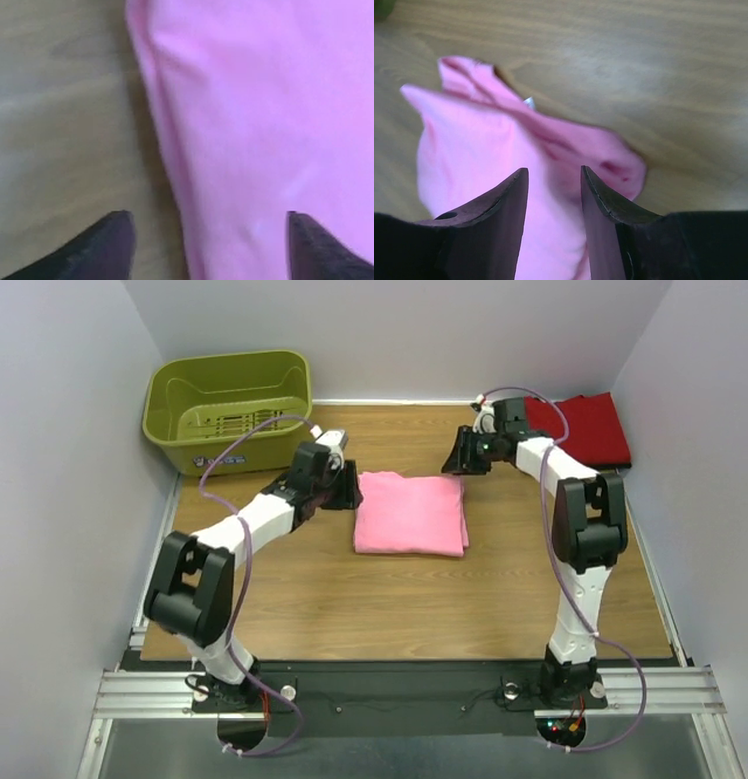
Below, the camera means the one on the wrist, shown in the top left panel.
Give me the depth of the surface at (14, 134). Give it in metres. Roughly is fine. 0.22 m
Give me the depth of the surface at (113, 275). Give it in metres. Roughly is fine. 0.13 m
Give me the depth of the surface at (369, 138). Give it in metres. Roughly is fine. 0.23 m
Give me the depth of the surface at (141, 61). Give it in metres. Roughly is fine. 0.21 m
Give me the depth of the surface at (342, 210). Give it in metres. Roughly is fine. 0.22 m
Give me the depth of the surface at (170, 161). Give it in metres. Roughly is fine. 0.22 m
